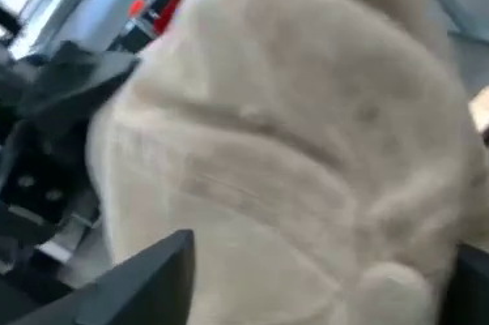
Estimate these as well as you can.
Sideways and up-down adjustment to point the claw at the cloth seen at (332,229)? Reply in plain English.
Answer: The lateral and vertical move bringing the gripper in line with the cloth seen at (332,229) is 0.006 m right and 0.009 m up.
